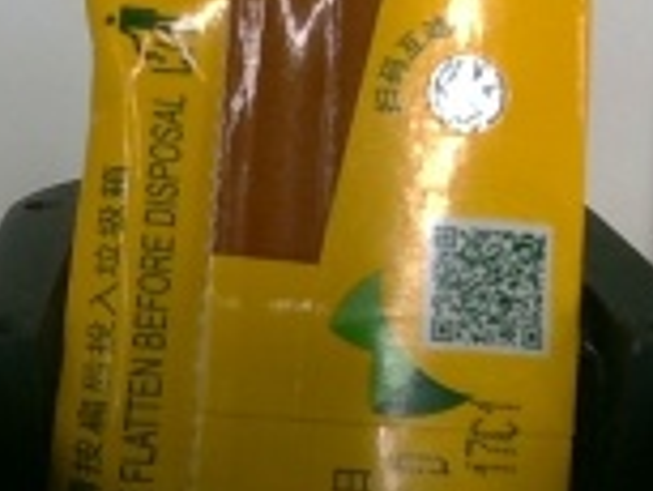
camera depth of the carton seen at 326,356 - 7.1 cm
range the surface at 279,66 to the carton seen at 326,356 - 2.3 cm
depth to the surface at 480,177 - 7.3 cm
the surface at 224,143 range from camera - 7.0 cm
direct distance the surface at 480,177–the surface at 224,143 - 2.0 cm
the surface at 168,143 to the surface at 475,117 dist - 2.4 cm
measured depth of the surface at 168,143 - 7.1 cm
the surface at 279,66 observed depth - 7.1 cm
